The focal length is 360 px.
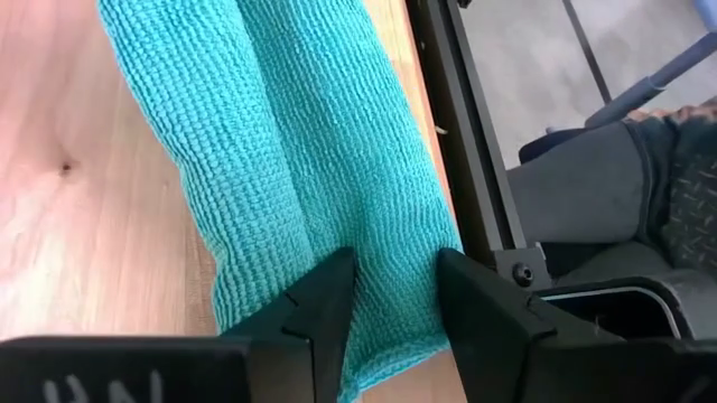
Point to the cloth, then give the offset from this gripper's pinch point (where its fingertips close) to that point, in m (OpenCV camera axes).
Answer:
(303, 146), offset (-0.029, -0.038, 0.005)

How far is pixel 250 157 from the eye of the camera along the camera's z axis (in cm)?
10.1

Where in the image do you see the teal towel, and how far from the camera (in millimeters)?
[394, 241], 102 millimeters

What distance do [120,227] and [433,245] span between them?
8.4cm

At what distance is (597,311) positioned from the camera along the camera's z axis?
0.109 m

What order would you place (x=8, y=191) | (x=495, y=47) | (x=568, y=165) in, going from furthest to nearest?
(x=495, y=47), (x=568, y=165), (x=8, y=191)

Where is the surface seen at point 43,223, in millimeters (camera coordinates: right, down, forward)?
(-78, 4, 87)

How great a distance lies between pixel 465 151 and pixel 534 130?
1.524m

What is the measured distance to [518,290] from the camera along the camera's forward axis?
2.96 inches

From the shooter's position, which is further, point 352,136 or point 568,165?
point 568,165

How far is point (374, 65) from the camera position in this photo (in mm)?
118

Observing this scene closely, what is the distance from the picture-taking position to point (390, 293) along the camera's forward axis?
9.8cm

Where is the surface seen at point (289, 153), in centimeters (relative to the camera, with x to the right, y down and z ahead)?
(-2.3, -1.6, 11.4)

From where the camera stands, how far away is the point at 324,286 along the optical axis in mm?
78

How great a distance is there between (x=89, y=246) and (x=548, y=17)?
2.209 meters

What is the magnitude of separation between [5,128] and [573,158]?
67.4 centimetres

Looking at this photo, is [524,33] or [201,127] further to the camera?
[524,33]

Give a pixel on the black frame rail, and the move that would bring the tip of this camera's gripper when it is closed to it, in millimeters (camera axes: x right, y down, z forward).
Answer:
(471,168), offset (33, -34, 35)

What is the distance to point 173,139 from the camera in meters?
0.093

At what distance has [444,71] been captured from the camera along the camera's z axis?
0.517 ft
